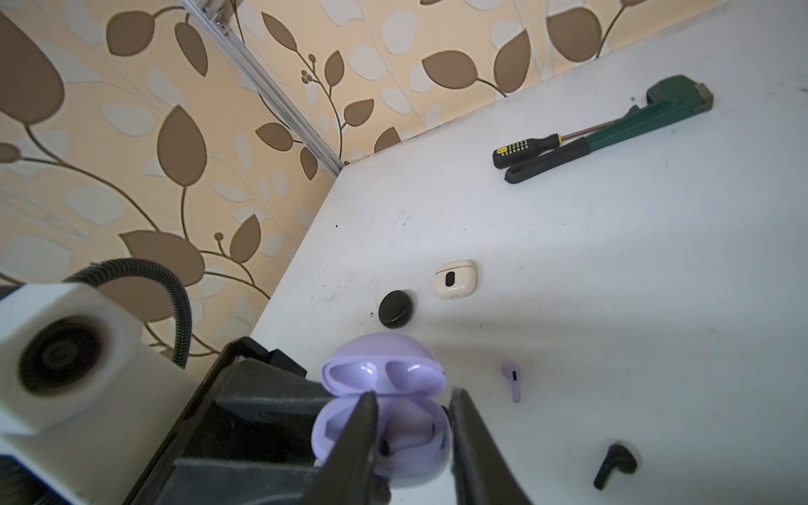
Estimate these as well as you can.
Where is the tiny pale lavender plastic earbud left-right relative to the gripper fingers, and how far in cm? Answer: 9.4 centimeters right
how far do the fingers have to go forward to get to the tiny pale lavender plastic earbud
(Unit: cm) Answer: 12.3 centimeters
